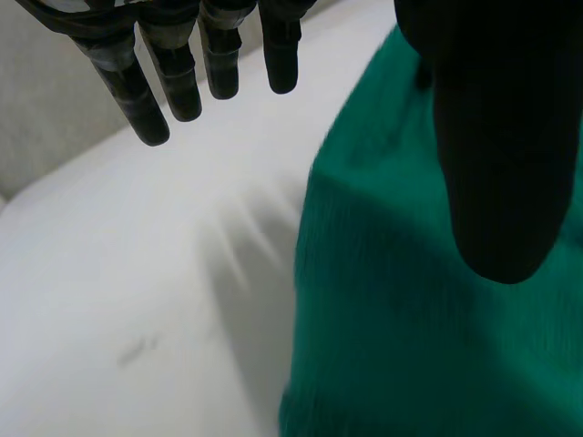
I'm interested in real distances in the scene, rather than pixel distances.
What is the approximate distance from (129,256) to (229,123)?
0.213m

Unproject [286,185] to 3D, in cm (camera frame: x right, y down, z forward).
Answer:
(-0.4, -2.7, 27.1)

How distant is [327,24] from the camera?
1.966 feet

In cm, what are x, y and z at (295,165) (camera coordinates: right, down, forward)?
(0.3, -4.5, 28.8)

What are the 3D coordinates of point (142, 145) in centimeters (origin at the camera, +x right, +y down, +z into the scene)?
(-22.0, -11.3, 52.4)

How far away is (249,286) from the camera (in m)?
0.207

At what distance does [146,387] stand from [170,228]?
0.465 feet

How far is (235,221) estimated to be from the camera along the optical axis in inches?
10.38

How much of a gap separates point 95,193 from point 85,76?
0.284 meters

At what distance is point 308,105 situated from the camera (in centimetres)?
37.0

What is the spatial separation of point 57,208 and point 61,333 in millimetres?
287

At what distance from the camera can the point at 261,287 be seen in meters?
0.202

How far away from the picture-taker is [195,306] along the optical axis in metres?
0.214

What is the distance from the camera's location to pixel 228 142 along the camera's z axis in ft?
1.277

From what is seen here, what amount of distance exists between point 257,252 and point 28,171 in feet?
2.076

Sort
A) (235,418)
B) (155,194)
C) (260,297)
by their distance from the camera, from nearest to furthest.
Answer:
(235,418) → (260,297) → (155,194)

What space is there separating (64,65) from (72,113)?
0.080m

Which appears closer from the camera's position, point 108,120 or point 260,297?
point 260,297

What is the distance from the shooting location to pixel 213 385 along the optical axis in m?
0.168

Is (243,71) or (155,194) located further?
(243,71)

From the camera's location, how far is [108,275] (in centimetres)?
28.7

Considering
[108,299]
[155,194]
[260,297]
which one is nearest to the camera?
[260,297]
